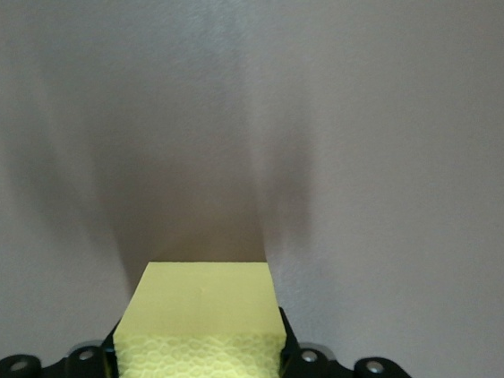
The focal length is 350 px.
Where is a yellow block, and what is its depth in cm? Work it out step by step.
Position in the image: (202, 344)
Opposite edges: (114, 339), (286, 339)
Span in the image = 286 - 114 = 172 px
True span ≈ 5.9 cm
Depth = focal length × true span / span in the image = 350 × 5.9 / 172 = 12.0 cm
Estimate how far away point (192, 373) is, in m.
0.12
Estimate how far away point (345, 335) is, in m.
0.19
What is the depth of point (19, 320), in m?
0.18
